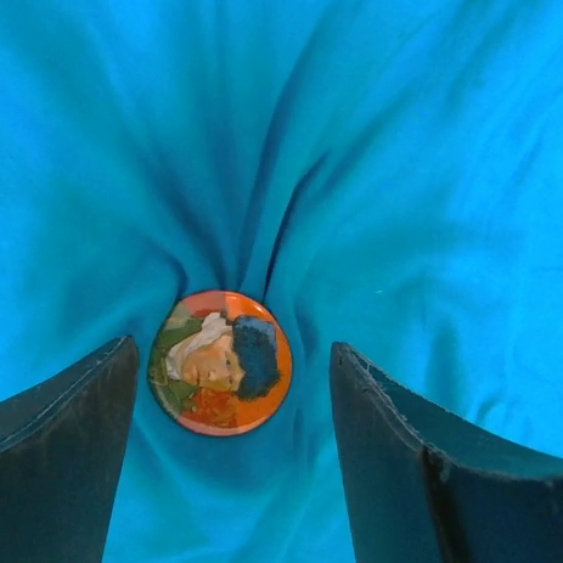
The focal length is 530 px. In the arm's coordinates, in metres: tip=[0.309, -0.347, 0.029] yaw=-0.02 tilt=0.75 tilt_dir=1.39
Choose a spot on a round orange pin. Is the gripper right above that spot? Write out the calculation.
Round orange pin: at (221, 354)
Where the gripper would land: (229, 344)
Offset right in the image ~ -0.003 m
Offset up in the image ~ -0.003 m
Image right, in the arm's axes = (cos(yaw), sin(yaw)) = (cos(-0.02), sin(-0.02)) = (1.000, -0.020)
Image up, in the arm's axes = (-sin(yaw), cos(yaw)) = (0.020, 1.000)
Move = offset right * image right + offset up * image up = -0.003 * (1.000, -0.020) + (-0.003) * (0.020, 1.000) = (-0.003, -0.003) m
New position = tip + move = (0.309, -0.347) + (-0.003, -0.003) = (0.306, -0.350) m
Distance to move = sqrt((-0.003)**2 + (-0.003)**2) = 0.004 m
Lined up (within 0.02 m)? 0.004 < 0.02, so yes
